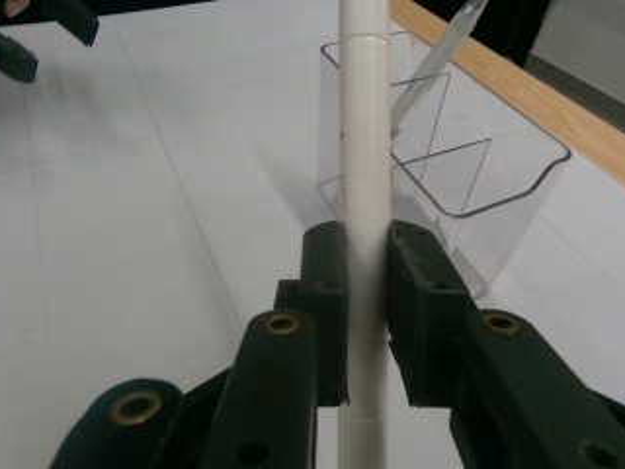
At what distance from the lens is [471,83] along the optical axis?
211mm

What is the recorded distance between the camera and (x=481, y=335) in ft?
0.220

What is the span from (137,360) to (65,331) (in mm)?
45

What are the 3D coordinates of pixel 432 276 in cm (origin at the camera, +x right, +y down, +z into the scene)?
(2.2, 0.8, 7.8)

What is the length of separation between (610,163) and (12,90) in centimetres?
52.4

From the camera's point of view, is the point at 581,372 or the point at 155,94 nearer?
the point at 581,372

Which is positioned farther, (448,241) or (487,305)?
(487,305)

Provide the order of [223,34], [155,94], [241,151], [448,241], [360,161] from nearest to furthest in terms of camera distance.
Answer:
[360,161], [448,241], [241,151], [155,94], [223,34]

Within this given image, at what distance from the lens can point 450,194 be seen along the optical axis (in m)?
0.228

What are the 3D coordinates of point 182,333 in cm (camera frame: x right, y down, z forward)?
(-6.8, 5.2, 22.5)

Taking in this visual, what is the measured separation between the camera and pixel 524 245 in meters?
0.269

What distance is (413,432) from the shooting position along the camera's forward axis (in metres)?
0.192

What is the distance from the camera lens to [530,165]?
19.0cm

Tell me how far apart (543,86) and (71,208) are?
460 mm

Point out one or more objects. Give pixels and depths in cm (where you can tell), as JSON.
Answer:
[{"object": "slim white cylindrical stick", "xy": [366, 145], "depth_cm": 9.3}, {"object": "thin clear rod", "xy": [432, 63]}]

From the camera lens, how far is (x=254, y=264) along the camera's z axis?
255 mm

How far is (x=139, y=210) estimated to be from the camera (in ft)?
0.930

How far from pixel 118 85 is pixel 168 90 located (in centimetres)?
4.8
